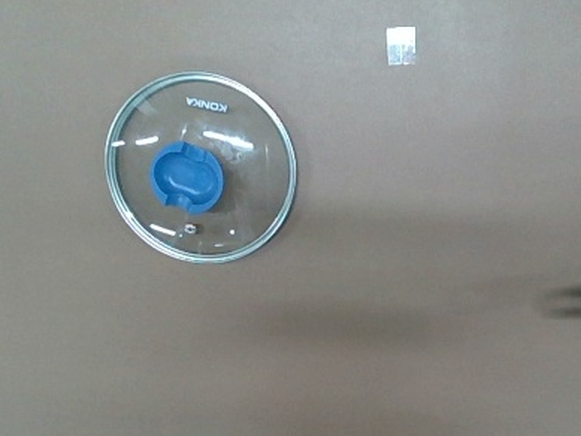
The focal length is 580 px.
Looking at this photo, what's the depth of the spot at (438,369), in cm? 55.7 centimetres
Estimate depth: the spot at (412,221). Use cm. 53.2 centimetres
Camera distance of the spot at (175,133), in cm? 54.2 centimetres
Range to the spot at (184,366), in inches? 23.2 inches
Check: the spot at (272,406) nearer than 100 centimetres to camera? yes
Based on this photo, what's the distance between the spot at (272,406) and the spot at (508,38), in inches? 16.4 inches
